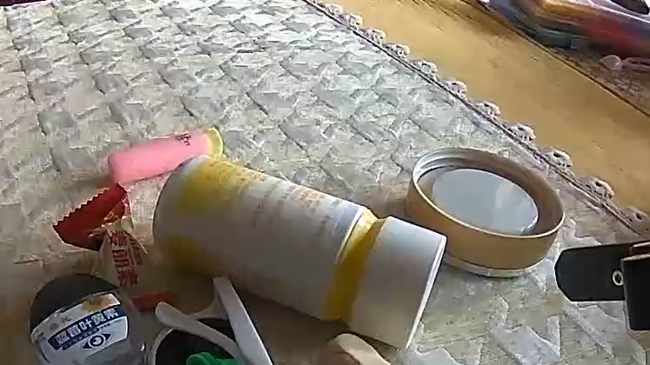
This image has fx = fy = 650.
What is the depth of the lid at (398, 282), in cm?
22.3
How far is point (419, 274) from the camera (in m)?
0.219
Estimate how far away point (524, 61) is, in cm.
53.9
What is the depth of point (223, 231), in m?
0.236
